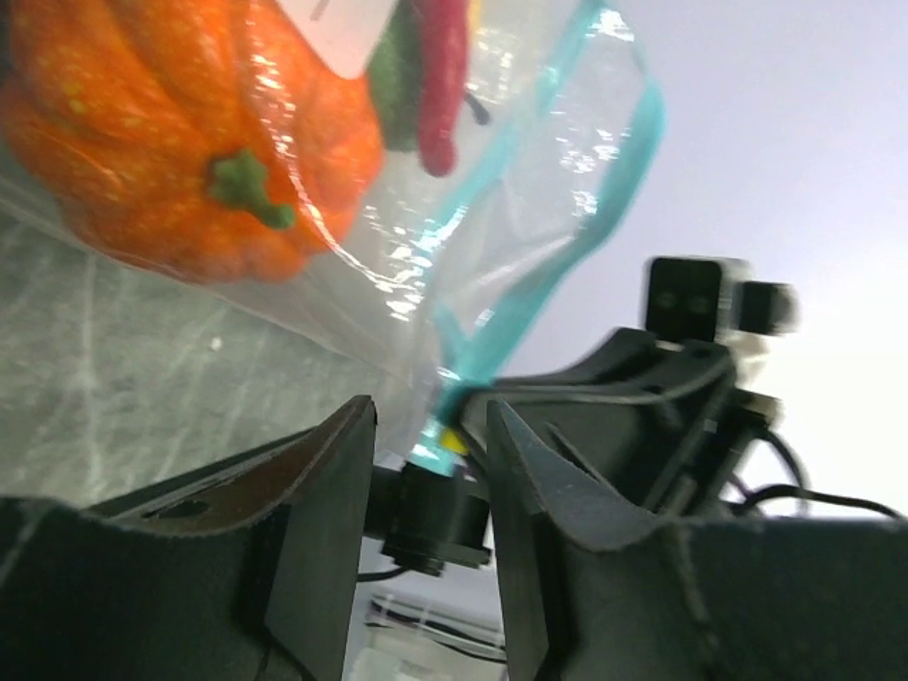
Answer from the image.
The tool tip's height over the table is 157 mm.
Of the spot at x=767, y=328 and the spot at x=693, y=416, the spot at x=693, y=416 is lower.
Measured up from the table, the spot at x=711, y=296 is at 252 mm.
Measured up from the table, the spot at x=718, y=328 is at 258 mm.
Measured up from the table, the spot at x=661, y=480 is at 231 mm.
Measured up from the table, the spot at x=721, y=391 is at 251 mm.
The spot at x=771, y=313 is 278 mm above the table.
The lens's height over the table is 188 mm.
